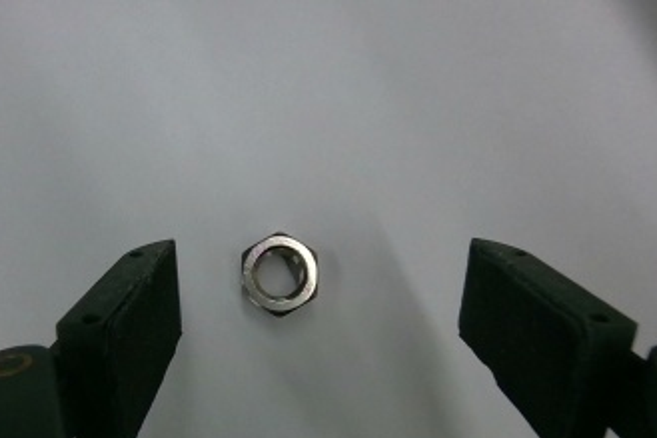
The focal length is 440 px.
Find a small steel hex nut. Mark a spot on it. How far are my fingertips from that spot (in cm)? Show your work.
Where the fingertips would meet: at (318, 265), depth: about 11.2 cm
Small steel hex nut: at (280, 245), depth: about 12.2 cm
Forward = object depth - fingertip depth = 12.2 - 11.2 = 1.0 cm
Right of the fingertips: about -1.0 cm
Down from the fingertips: about -0.5 cm
Straight-line distance = sqrt(forward^2 + right^2 + down^2) = sqrt(1.0^2 + (-1.0)^2 + (-0.5)^2) = 1.5 cm
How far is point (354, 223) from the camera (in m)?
0.134
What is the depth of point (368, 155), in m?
0.137
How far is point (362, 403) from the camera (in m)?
0.127
